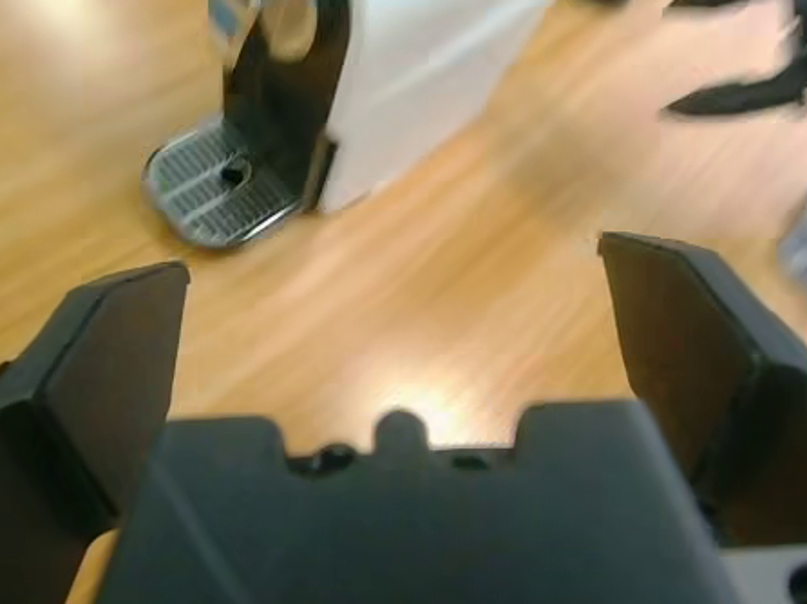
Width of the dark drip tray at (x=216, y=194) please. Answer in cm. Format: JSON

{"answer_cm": 8.7}

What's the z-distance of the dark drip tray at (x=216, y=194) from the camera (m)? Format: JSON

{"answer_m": 0.359}

